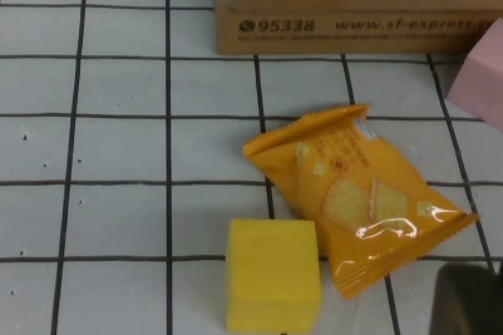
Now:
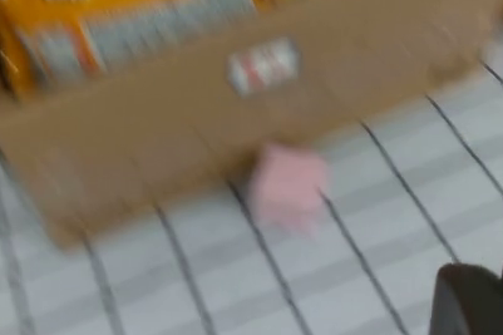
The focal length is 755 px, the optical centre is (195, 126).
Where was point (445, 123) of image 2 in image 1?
out of view
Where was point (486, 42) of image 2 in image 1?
out of view
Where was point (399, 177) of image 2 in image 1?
out of view
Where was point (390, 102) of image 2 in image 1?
out of view
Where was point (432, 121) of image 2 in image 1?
out of view
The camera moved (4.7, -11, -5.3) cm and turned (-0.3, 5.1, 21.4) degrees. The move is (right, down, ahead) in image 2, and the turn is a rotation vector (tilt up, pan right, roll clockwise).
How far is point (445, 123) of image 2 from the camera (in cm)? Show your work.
In image 1: out of view, so can't triangulate
Depth ≈ 49.5 cm
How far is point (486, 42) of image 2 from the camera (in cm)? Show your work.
In image 1: out of view, so can't triangulate
Depth ≈ 48.4 cm
